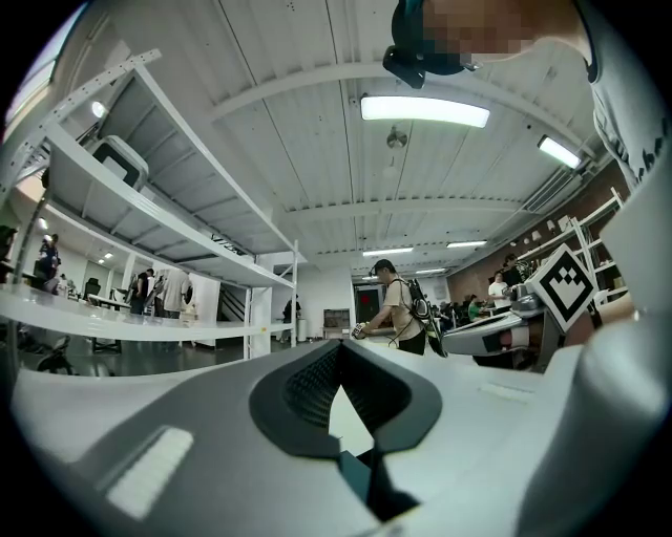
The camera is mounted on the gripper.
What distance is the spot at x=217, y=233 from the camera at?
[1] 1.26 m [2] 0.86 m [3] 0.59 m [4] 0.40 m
1
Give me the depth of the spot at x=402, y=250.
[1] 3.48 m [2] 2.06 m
1
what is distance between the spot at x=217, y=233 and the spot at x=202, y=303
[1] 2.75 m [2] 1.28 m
1
